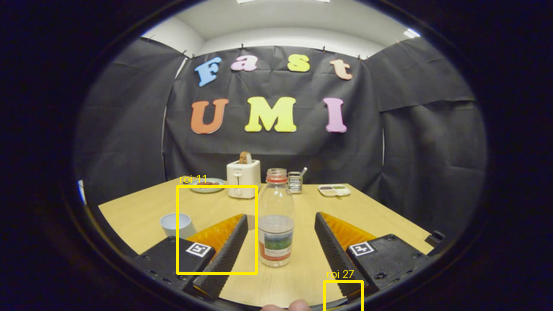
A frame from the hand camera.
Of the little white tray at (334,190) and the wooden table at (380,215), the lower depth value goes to the wooden table.
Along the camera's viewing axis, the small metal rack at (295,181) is 67.9 cm out.
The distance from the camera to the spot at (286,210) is 19.0 cm.
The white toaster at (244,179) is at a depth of 57.5 cm.
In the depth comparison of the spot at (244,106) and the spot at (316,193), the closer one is the spot at (316,193).
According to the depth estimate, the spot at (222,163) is 94.2 cm from the camera.
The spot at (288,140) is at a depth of 92.4 cm.
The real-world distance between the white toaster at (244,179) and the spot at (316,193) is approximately 34.4 cm.
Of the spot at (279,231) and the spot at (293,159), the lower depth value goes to the spot at (279,231).
